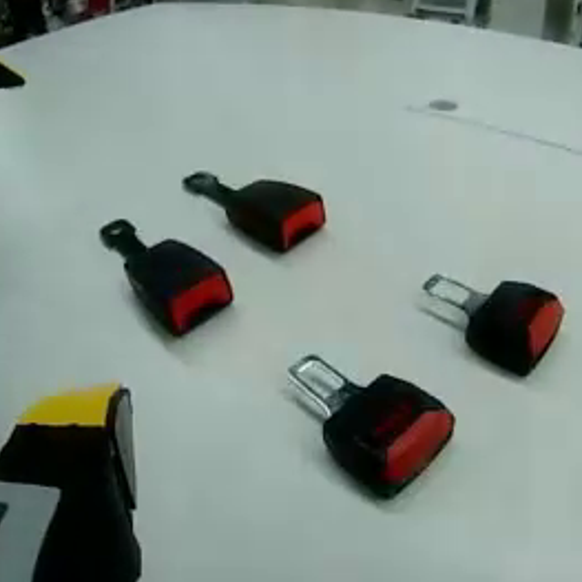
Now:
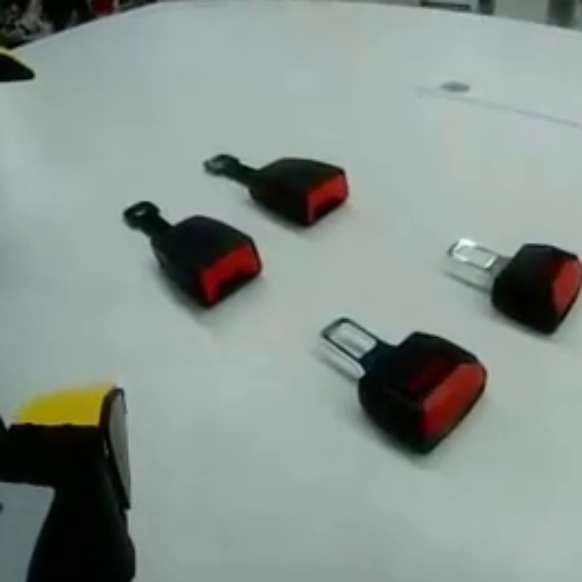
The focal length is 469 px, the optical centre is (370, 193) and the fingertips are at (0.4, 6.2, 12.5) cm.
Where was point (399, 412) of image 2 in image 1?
[363, 457]
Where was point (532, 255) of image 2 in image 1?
[509, 294]
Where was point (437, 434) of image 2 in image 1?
[401, 480]
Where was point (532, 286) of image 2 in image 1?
[508, 328]
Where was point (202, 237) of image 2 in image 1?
[174, 264]
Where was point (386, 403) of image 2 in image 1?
[351, 447]
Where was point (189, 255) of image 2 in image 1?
[160, 282]
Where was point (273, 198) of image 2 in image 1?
[249, 222]
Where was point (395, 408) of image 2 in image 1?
[359, 453]
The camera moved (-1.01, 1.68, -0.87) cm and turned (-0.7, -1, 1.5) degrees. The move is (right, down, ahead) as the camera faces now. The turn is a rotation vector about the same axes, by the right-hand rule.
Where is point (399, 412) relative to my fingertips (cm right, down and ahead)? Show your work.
Same point in image 1: (363, 457)
Lens distortion: too large to triangulate
Depth by eye ≈ 19.5 cm
Right of the camera ≈ 1.3 cm
Down from the camera ≈ 9.9 cm
From the fingertips = (right, down, depth) - fingertips = (1.3, 9.9, 19.5) - (0.4, 6.2, 12.5) = (0.9, 3.7, 7.0) cm
Between the fingers? no
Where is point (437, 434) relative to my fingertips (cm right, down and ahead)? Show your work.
Same point in image 1: (401, 480)
Lens distortion: too large to triangulate
Depth by eye ≈ 19.3 cm
Right of the camera ≈ 3.1 cm
Down from the camera ≈ 11.1 cm
From the fingertips = (right, down, depth) - fingertips = (3.1, 11.1, 19.3) - (0.4, 6.2, 12.5) = (2.7, 4.9, 6.8) cm
Between the fingers? no
